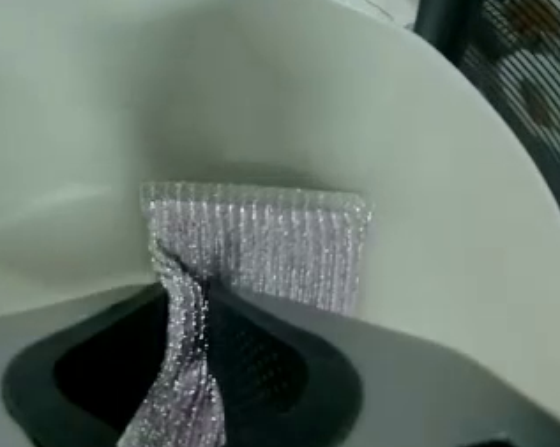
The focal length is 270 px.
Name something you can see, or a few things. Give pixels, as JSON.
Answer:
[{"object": "silvery mesh scrubber", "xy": [258, 239]}, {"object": "pan bowl", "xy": [159, 99]}]

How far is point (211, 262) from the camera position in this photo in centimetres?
11.2

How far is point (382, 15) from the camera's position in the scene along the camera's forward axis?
1698 mm

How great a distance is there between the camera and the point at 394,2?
72.22 inches

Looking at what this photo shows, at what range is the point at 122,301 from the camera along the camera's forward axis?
0.089m
